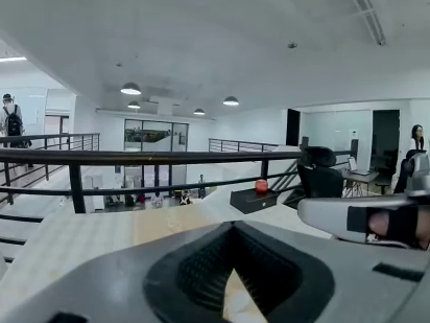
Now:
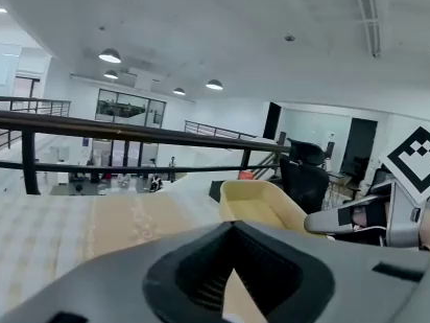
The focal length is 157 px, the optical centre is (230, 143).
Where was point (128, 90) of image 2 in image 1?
[152, 117]
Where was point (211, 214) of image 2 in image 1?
[230, 219]
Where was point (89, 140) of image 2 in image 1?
[120, 167]
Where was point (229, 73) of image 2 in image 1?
[242, 88]
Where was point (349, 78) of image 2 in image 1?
[360, 72]
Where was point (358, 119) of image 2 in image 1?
[380, 111]
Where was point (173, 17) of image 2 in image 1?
[182, 45]
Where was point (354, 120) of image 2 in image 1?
[375, 113]
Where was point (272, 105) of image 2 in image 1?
[291, 111]
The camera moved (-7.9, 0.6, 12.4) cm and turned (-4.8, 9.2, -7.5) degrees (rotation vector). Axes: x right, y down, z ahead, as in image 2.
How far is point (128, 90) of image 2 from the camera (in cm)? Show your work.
Match in image 1: (152, 117)
Lens distortion: too large to triangulate
Depth by eye ≈ 546.5 cm
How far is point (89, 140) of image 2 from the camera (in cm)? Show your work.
Match in image 1: (120, 167)
Lens distortion: too large to triangulate
Depth by eye ≈ 524.5 cm
